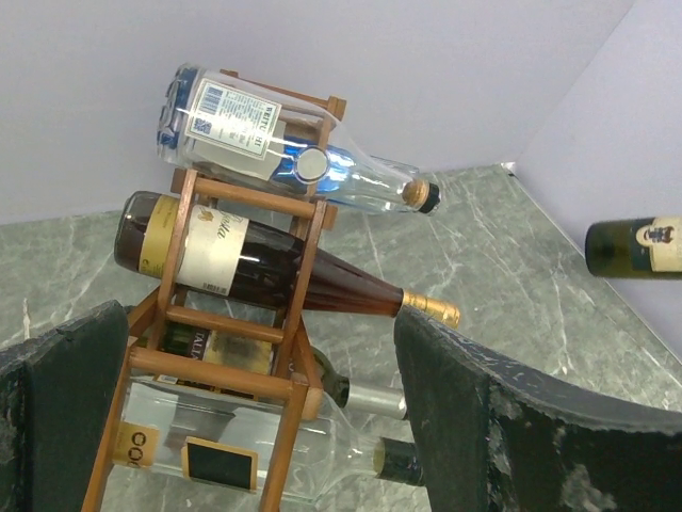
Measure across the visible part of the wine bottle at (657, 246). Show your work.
Physical size ≈ 7.0 cm
Opposite edges: (657, 217), (657, 278)
Size in pixels = 278 − 217 = 61 px
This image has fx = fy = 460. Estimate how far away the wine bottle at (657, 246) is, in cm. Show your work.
Depth = focal length × physical size / size in pixels = 460 × 7.0 / 61 = 52.8 cm
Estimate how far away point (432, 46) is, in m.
0.61
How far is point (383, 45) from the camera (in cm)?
58.5
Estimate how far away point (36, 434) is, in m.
0.09
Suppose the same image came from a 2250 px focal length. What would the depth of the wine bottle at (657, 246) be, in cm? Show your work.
Depth = focal length × physical size / size in pixels = 2250 × 7.0 / 61 = 258.2 cm
